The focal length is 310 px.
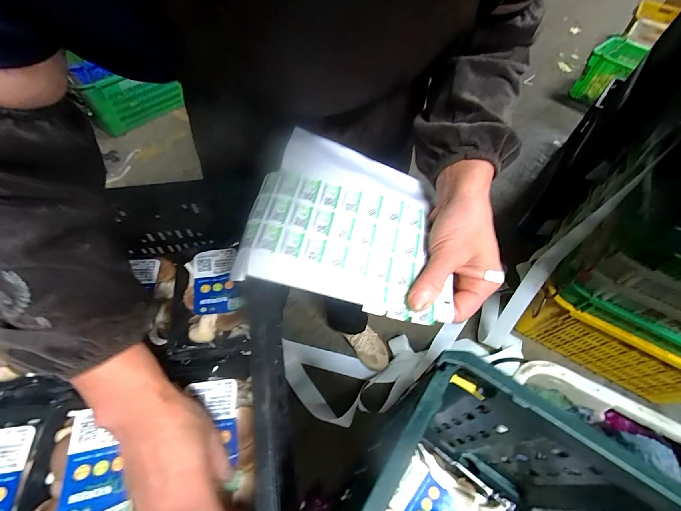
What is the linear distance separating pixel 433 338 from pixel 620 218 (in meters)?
0.66

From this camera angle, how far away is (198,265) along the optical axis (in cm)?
43.8

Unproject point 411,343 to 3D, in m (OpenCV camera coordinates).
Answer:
(0.268, 0.330, 1.151)

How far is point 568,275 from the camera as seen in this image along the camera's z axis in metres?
0.88

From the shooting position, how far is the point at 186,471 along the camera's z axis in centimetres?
24.4

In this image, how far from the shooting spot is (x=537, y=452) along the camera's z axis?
277 millimetres

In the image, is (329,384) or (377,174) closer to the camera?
(377,174)

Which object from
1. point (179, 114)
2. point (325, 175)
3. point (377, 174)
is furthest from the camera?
point (179, 114)

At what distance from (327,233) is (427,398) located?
0.15 meters

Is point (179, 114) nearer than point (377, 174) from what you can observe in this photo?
No

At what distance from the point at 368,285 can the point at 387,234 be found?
0.05 meters

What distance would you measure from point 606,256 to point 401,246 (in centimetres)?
73.0

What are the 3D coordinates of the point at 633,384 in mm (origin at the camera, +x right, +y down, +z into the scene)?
(1017, 447, 1064)

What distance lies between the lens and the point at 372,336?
1094 mm

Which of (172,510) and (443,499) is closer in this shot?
(172,510)

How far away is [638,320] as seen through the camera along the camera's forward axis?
82.6cm

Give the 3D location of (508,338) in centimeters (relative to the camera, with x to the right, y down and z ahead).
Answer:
(58.7, 29.2, 107.5)

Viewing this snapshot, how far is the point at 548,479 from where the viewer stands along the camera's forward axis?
29.8 cm

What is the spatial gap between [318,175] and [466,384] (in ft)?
0.74

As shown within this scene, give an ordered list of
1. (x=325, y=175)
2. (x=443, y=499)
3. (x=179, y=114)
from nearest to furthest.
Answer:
1. (x=325, y=175)
2. (x=443, y=499)
3. (x=179, y=114)

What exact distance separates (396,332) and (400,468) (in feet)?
3.26

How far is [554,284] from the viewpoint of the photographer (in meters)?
0.93

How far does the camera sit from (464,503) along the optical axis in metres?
0.38
